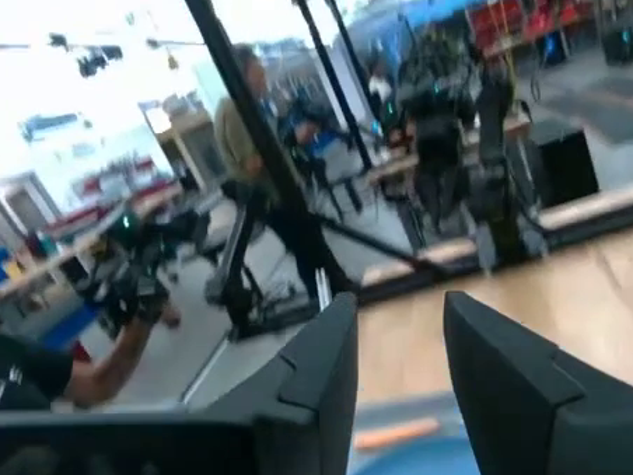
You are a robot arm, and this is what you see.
Hey, which is nearer the camera, the spot at pixel x=427, y=72 or the spot at pixel x=387, y=343?
The spot at pixel x=427, y=72.
The spot at pixel x=73, y=105 vs the spot at pixel x=566, y=46: is the first one farther from the camera? True or false?
False.
1ft: is the spot at pixel x=429, y=93 farther than that from the camera? True or false?
True.
how about the spot at pixel x=390, y=163, is it farther than 5ft from the camera
True or false?
True.
Where along the depth axis is the spot at pixel x=622, y=154, counting from the camera?
10.9ft.
Give me the direct distance from the spot at pixel x=622, y=154 to the spot at pixel x=566, y=46.
6.9ft.
If you stretched a string from the spot at pixel x=387, y=343 straight to the spot at pixel x=429, y=93, how long would it be?
1.4ft.
Please determine how far apart the spot at pixel x=390, y=163 and the spot at pixel x=427, y=72 are.
5.8ft.
